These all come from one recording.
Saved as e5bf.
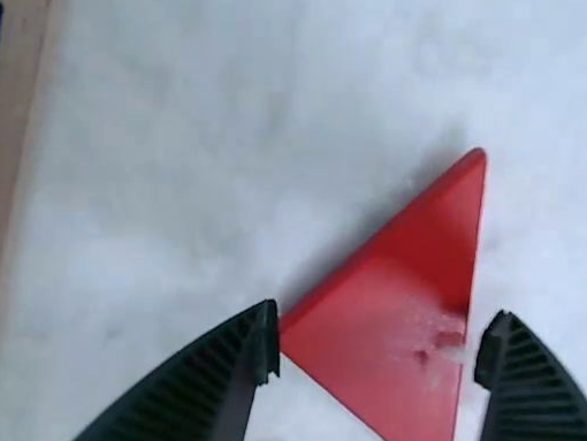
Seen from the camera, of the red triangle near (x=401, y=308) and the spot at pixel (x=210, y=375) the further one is the red triangle near (x=401, y=308).
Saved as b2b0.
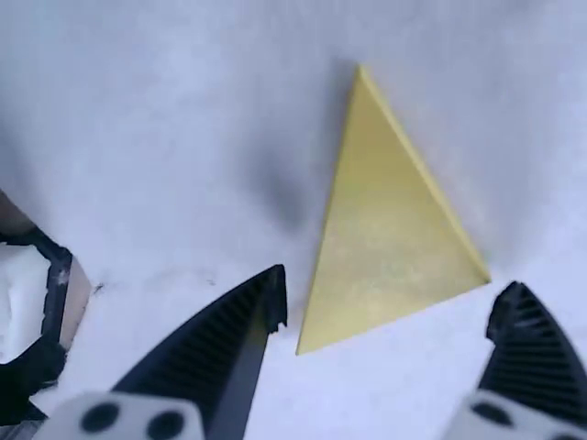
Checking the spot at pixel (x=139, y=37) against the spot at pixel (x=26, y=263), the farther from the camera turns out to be the spot at pixel (x=26, y=263).
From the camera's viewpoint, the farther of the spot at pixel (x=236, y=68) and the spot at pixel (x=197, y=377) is the spot at pixel (x=236, y=68).
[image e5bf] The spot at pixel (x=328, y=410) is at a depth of 14 centimetres.
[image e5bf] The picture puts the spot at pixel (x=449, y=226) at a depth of 11 centimetres.
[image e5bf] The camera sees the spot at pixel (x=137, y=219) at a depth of 12 centimetres.
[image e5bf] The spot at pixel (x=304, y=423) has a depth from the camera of 14 centimetres.
